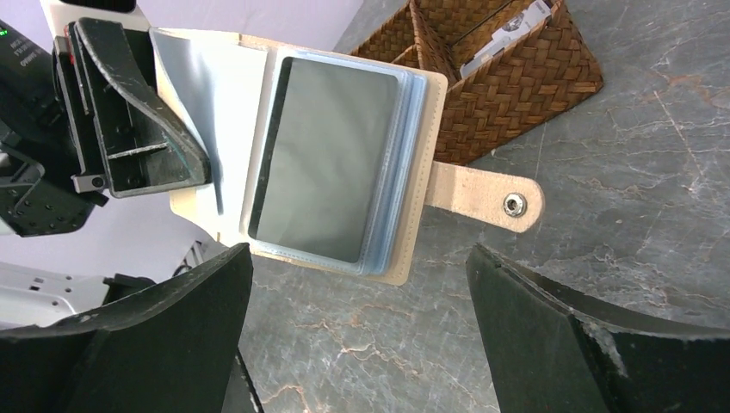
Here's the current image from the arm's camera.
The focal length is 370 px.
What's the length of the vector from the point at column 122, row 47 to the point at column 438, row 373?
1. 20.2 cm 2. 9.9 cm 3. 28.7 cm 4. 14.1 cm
3
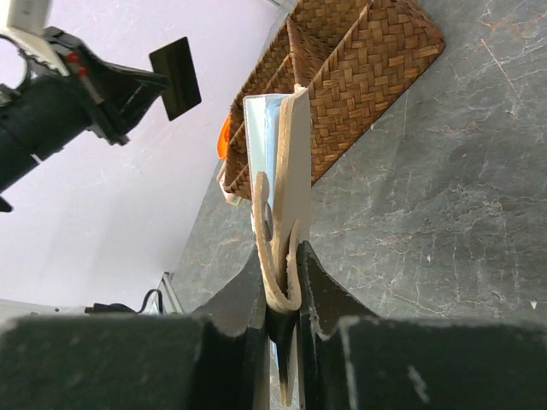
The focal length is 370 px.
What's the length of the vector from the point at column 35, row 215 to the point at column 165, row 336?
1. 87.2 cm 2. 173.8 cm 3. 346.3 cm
1
